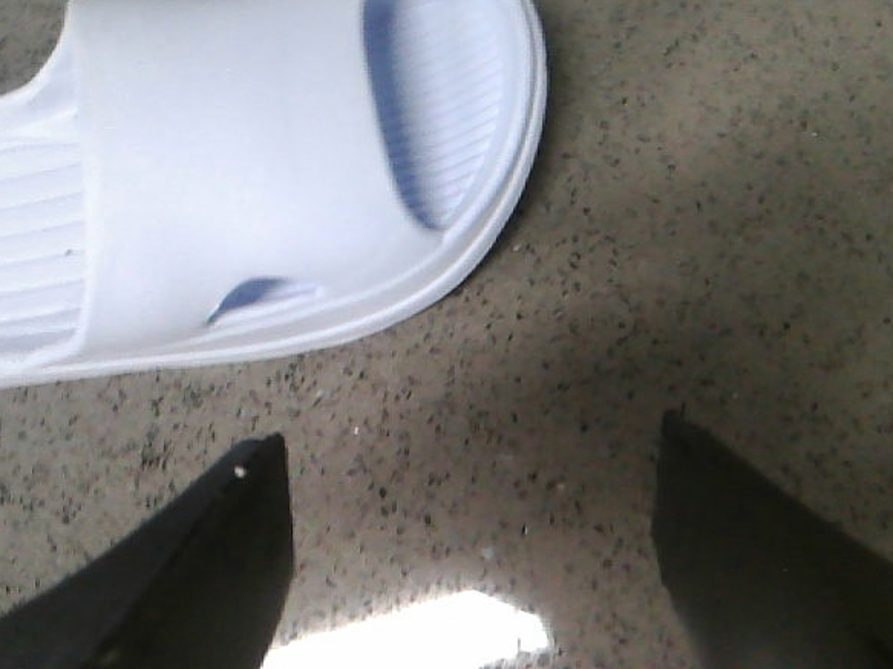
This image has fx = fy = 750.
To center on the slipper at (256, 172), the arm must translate left.
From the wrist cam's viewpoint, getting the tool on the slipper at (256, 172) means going up.
